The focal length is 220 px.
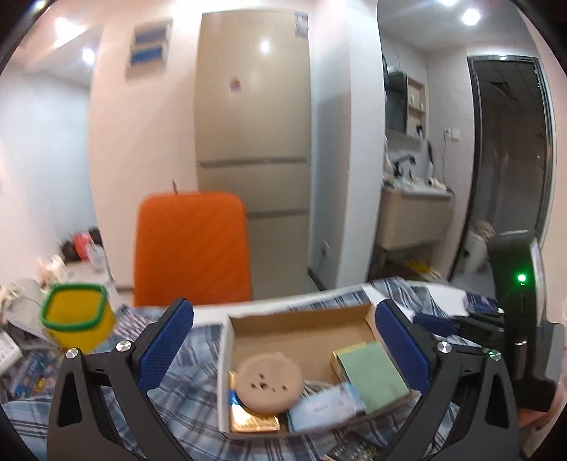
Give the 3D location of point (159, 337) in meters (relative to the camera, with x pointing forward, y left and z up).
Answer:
(0.072, 0.050, -0.041)

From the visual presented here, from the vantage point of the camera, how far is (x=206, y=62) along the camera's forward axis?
66.2 cm

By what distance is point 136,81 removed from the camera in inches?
36.54

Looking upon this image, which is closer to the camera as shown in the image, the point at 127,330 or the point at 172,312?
the point at 172,312

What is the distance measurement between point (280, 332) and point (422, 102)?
7.269ft

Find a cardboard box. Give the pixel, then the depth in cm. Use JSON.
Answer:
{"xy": [305, 316], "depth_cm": 32.3}

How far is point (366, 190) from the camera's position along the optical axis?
3.817 ft

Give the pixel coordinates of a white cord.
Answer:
[315, 387]

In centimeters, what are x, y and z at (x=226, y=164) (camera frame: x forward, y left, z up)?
(86.5, 23.4, 30.6)

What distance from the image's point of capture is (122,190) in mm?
1187

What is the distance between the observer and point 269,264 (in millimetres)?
1098

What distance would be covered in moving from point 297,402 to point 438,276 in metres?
2.106

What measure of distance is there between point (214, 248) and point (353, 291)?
34.7 cm

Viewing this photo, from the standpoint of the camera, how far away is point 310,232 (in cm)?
171.8

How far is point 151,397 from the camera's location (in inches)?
6.87

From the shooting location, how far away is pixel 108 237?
1269 mm

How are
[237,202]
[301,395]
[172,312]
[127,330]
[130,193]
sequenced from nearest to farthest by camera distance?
1. [172,312]
2. [301,395]
3. [127,330]
4. [237,202]
5. [130,193]

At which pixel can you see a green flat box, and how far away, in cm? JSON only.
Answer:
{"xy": [376, 376], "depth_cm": 21.3}

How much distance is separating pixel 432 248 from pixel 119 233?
2.727 m

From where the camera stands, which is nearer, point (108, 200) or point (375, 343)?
point (375, 343)
